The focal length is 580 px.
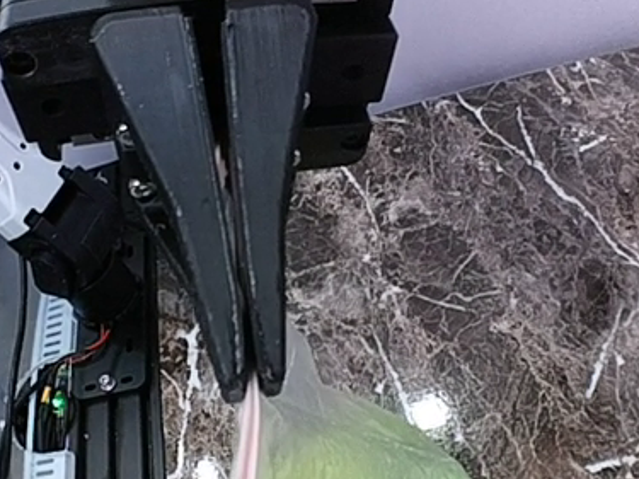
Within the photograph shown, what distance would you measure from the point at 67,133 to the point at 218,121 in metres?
0.057

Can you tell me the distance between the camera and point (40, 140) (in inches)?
5.72

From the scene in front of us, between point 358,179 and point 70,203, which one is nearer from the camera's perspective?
point 70,203

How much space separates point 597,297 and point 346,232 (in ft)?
0.749

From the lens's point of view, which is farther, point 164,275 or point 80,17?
point 164,275

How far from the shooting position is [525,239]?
1.611ft

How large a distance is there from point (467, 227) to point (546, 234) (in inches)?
2.80

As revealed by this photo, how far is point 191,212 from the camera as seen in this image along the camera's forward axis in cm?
10.5

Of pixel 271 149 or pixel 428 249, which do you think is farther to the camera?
pixel 428 249

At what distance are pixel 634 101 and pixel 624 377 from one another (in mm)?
331

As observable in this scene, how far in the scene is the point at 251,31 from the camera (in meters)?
0.113

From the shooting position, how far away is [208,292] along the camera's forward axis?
4.09 inches

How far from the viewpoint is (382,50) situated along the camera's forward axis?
0.491ft

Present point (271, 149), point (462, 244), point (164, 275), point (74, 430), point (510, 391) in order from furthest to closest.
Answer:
point (164, 275)
point (462, 244)
point (74, 430)
point (510, 391)
point (271, 149)

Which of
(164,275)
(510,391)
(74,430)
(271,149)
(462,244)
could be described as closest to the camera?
(271,149)

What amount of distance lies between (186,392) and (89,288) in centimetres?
11.8

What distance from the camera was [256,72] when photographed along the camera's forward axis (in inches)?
4.38

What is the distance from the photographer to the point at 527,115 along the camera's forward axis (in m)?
0.588

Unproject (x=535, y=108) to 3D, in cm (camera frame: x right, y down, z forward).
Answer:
(23.6, -13.9, 59.3)

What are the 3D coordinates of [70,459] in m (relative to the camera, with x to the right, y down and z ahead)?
(-0.199, 0.182, 0.424)

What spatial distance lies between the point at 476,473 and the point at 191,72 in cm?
35.5

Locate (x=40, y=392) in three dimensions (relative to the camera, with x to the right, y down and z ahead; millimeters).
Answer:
(-248, 140, 470)

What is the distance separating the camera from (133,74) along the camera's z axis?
10.7 centimetres
